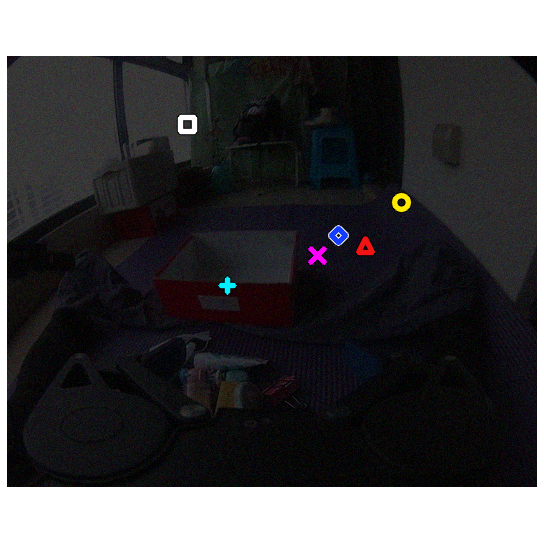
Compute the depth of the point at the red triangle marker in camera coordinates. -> 783 mm
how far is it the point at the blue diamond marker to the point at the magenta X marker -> 188 mm
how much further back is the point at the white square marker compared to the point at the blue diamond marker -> 967 mm
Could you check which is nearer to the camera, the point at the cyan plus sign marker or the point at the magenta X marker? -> the point at the cyan plus sign marker
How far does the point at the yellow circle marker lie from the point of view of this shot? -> 856 mm
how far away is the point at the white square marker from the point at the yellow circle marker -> 1951 mm
